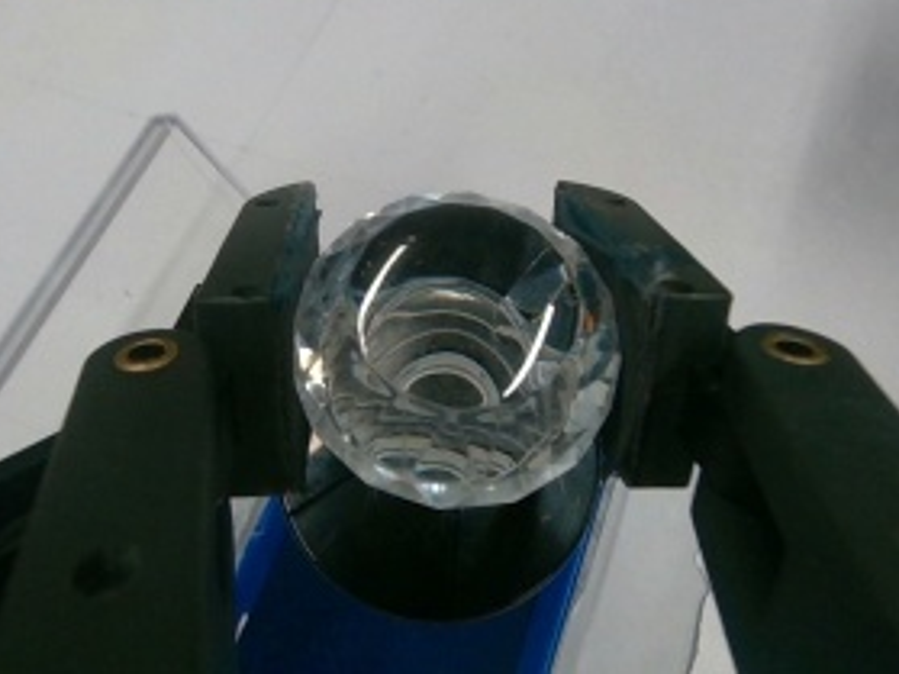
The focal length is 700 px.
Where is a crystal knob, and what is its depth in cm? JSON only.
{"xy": [452, 317], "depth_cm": 9.9}
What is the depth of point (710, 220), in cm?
23.2
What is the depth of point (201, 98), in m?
0.28
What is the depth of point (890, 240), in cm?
22.3
